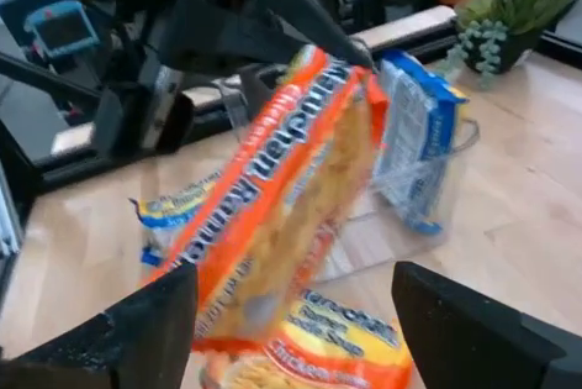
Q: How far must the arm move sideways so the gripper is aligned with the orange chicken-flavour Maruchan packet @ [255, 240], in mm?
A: left: 11 mm
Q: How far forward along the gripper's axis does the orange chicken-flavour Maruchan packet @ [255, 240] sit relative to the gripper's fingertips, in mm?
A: 16 mm
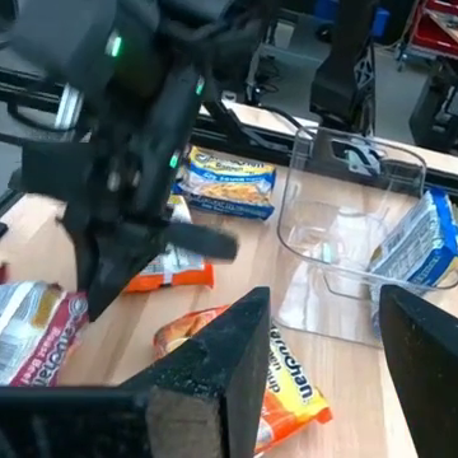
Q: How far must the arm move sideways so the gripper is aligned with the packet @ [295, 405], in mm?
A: left: 2 mm
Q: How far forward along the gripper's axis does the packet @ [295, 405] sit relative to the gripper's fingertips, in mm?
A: 154 mm
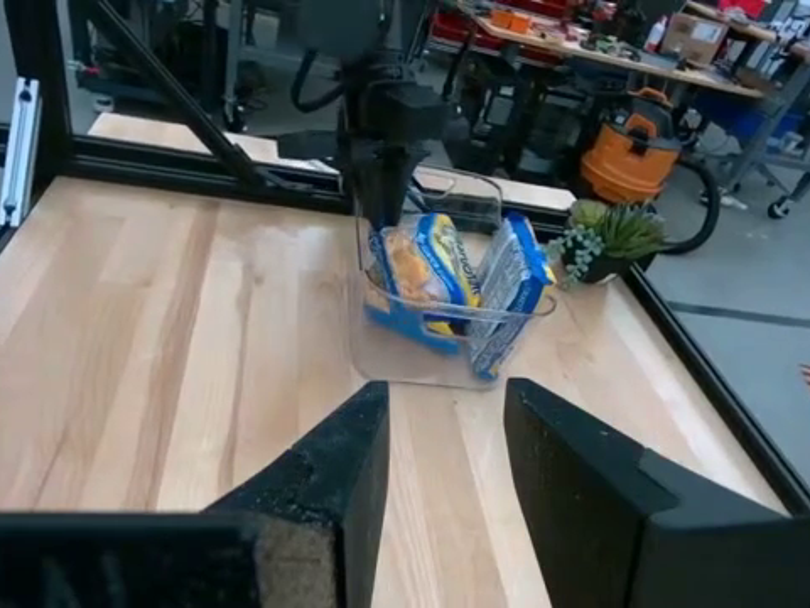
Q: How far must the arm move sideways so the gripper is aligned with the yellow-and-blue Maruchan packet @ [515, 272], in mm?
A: right: 92 mm
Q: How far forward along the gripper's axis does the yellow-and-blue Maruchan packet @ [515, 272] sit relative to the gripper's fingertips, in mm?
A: 348 mm
